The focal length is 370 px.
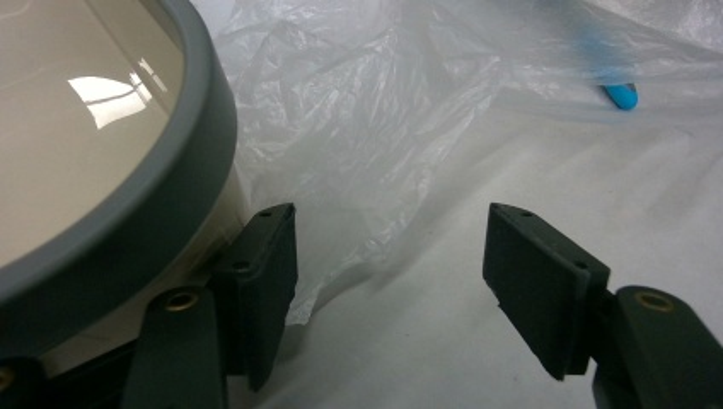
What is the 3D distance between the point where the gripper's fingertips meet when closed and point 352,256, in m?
0.03

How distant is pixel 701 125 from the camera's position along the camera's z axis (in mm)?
169

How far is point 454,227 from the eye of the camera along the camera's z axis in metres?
0.14

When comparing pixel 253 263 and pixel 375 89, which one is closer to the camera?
pixel 253 263

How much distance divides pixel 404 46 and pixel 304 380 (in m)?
0.16

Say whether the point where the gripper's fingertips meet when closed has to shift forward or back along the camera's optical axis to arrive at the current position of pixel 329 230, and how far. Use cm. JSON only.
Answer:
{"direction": "forward", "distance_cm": 3.0}

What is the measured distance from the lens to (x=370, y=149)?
161 millimetres

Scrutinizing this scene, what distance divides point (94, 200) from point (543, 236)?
0.16m

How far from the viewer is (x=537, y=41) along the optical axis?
0.19 meters

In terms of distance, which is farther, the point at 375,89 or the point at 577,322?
the point at 375,89

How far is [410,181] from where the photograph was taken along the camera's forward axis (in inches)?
6.06

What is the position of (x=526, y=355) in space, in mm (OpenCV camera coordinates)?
(56, 51, 124)

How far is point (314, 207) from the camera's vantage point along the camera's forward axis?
0.15 metres

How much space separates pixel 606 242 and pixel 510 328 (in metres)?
0.05

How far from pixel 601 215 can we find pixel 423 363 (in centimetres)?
9.4

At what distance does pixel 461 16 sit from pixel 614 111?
90 mm

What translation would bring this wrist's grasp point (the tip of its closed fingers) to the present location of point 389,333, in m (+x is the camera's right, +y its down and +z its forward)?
(0.000, 0.036, 0.013)

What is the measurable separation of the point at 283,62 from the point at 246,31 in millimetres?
32

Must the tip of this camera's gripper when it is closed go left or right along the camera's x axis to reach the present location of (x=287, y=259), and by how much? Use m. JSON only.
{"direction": "left", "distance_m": 0.027}

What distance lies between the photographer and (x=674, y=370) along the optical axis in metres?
0.05

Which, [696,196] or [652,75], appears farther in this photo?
[652,75]

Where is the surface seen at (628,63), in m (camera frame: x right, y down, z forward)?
(0.134, -0.071, 0.184)

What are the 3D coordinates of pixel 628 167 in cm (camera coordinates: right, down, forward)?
(11.5, -1.6, 15.9)

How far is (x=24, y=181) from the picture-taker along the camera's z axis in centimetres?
14.8

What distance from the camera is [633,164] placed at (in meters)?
0.16

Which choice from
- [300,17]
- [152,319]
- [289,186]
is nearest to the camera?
[152,319]

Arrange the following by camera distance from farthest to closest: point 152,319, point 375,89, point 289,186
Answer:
point 375,89
point 289,186
point 152,319
